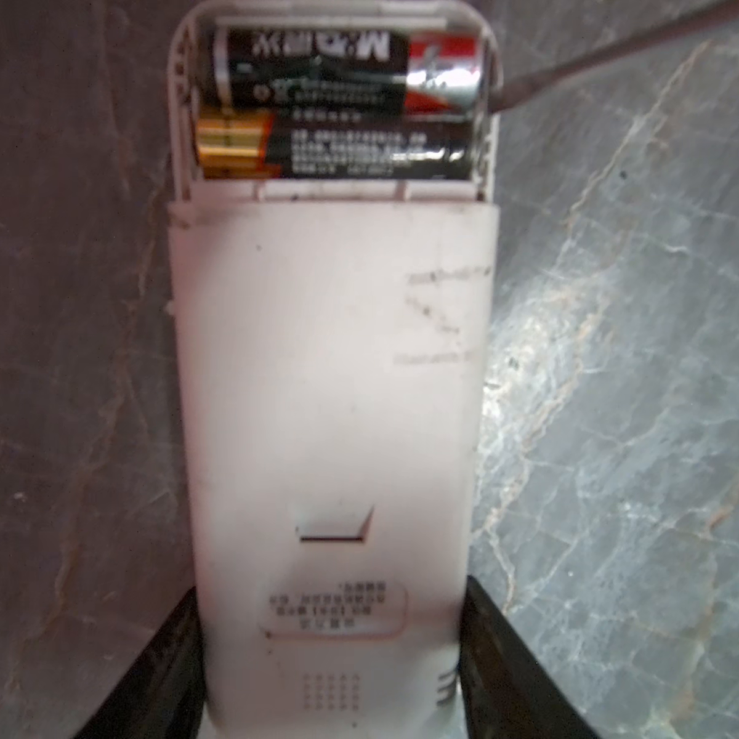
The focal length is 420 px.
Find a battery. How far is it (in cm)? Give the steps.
Pixel: (390, 72)
Edges: (210, 65), (484, 76)
Apparent size = √((484 - 210)² + (76 - 65)²) = 274 px
Real size ≈ 4.3 cm
Depth = focal length × real size / apparent size = 420 × 4.3 / 274 = 6.6 cm
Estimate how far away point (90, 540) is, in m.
0.095
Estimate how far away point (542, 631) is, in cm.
9.9
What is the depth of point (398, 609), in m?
0.079
